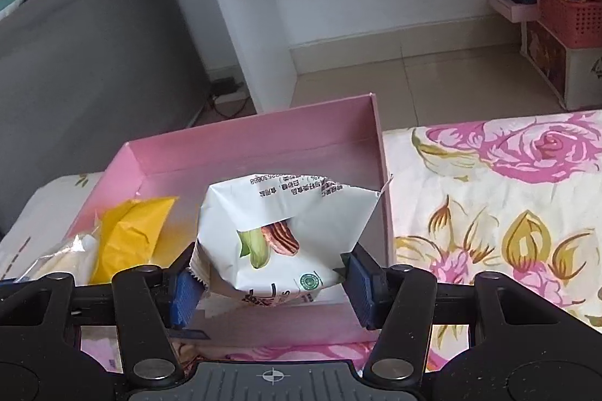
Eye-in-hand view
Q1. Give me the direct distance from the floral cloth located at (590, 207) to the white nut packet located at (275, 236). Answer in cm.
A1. 23.6 centimetres

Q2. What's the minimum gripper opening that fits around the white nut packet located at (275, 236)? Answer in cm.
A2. 4.6 centimetres

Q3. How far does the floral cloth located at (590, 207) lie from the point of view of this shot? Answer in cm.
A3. 21.7 centimetres

